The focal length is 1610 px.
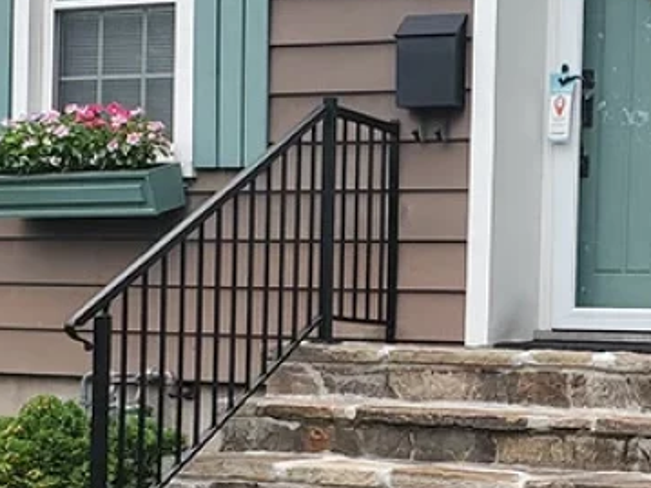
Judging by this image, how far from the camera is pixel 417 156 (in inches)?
215

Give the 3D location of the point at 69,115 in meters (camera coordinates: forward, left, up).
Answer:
(5.84, 0.88, 0.44)

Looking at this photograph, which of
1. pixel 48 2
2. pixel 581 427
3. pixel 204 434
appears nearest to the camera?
pixel 581 427

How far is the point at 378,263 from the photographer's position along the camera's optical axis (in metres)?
5.54

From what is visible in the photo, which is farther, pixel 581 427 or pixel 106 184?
pixel 106 184

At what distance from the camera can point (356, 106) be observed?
5.59 metres

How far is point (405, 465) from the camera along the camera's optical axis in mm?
4619

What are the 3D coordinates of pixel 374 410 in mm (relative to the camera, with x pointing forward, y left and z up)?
(4734, -143, -488)

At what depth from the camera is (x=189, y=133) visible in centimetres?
584

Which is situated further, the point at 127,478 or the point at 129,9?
the point at 129,9

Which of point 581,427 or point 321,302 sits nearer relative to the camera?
point 581,427

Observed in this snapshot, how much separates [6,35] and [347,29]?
1.36m

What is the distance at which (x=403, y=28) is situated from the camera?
17.8 ft

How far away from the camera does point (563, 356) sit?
476 cm

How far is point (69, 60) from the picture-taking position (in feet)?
20.4

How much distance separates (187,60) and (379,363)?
148cm

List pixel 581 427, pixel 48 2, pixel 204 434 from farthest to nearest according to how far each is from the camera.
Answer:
pixel 48 2, pixel 204 434, pixel 581 427

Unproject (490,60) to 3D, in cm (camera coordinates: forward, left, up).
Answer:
(528, -54, 60)

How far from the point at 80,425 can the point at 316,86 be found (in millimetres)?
1419

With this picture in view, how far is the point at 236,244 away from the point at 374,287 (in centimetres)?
64

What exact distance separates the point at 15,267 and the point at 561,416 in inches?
100

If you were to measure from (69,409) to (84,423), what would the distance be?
99 mm

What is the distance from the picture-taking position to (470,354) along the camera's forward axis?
4.91 metres
